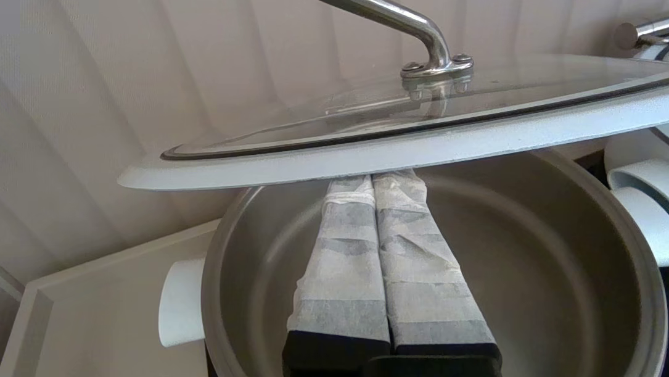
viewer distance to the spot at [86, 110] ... 34.6 centimeters
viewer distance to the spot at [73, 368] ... 38.7 centimeters
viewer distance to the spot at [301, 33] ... 36.3 centimeters
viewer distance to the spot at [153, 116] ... 36.8 centimeters
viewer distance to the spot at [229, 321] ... 26.9 centimeters
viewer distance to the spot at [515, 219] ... 34.7 centimeters
